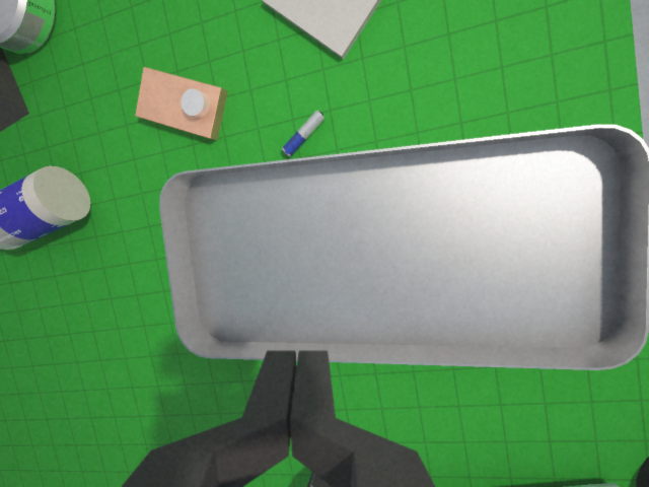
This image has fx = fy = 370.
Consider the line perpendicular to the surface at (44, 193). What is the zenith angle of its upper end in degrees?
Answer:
90
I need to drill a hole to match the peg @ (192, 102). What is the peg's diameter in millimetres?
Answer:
22
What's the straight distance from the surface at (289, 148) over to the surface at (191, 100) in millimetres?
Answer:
94
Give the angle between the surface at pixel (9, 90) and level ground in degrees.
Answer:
90
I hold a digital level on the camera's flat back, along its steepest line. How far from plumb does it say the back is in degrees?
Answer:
74
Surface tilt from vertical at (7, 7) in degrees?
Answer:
90
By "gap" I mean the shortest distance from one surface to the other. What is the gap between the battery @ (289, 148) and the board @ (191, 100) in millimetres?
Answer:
65
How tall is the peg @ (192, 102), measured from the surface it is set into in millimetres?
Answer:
10
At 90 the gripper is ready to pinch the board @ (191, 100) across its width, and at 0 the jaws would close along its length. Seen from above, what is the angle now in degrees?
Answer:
17
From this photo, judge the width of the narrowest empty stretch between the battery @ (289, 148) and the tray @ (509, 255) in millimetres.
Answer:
6
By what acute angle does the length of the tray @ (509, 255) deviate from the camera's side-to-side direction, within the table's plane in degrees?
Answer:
5
